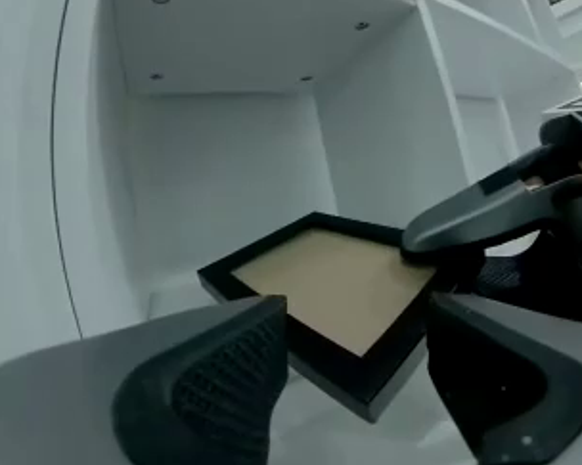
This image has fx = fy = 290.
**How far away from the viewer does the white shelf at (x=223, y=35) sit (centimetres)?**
22.6

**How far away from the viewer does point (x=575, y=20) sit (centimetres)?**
184.6

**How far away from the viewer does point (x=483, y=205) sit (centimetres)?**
12.4

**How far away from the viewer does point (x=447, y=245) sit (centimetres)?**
14.1

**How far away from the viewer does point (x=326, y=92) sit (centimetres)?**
37.5

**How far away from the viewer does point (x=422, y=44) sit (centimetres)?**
21.2

